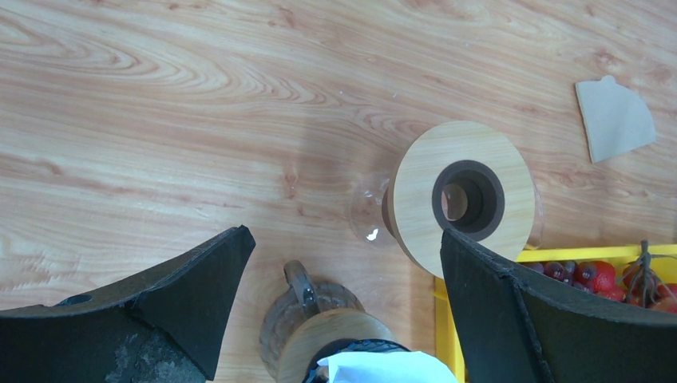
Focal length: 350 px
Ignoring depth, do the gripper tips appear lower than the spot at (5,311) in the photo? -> no
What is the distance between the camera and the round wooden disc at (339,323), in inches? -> 10.2
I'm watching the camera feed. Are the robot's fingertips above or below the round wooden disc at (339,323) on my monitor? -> above
